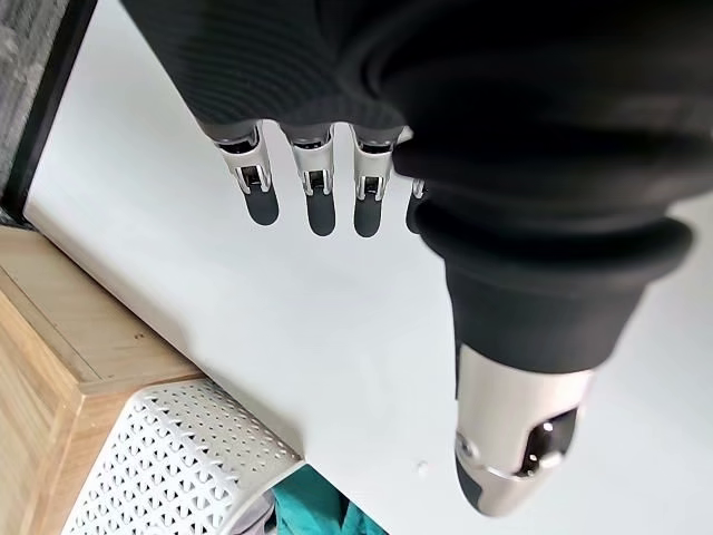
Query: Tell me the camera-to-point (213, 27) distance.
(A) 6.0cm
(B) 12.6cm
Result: (A)
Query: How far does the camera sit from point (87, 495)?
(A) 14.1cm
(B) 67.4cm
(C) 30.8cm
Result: (C)
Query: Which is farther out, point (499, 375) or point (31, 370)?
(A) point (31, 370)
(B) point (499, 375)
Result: (A)
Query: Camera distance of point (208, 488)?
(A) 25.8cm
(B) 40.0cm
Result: (A)
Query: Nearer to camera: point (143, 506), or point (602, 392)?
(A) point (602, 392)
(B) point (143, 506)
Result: (A)
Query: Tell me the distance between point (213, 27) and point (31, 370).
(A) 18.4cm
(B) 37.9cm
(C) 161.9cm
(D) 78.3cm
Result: (B)
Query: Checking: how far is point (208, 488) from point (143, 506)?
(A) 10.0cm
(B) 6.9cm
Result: (B)
